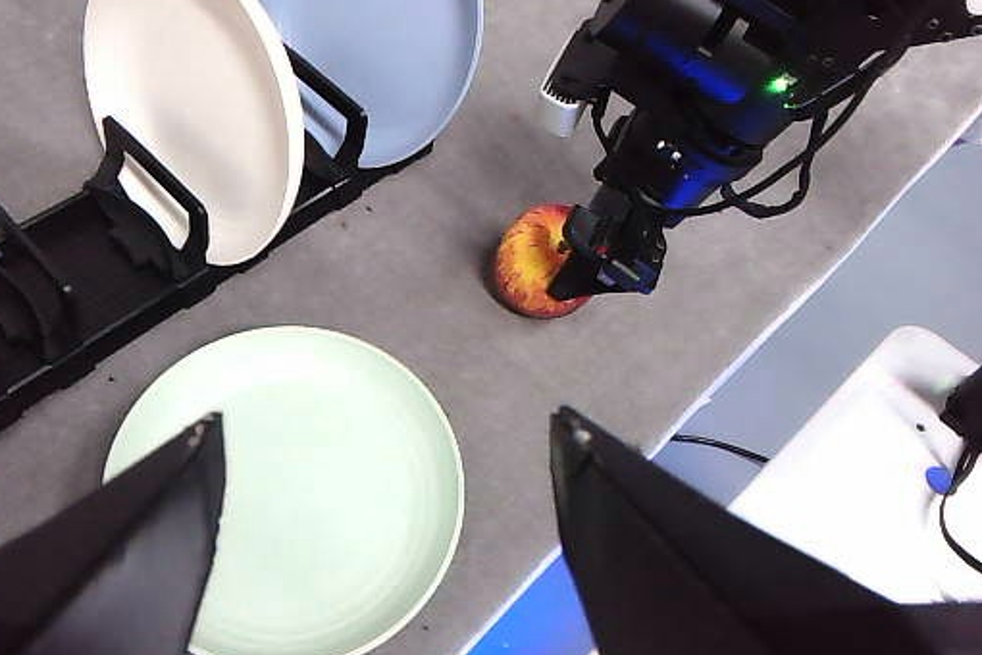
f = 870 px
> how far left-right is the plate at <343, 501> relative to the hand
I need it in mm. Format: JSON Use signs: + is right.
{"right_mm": -27}
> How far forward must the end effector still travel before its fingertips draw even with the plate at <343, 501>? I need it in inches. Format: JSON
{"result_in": 12}
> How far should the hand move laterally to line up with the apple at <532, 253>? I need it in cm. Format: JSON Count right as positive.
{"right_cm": 9}
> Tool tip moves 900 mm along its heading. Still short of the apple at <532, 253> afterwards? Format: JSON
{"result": false}
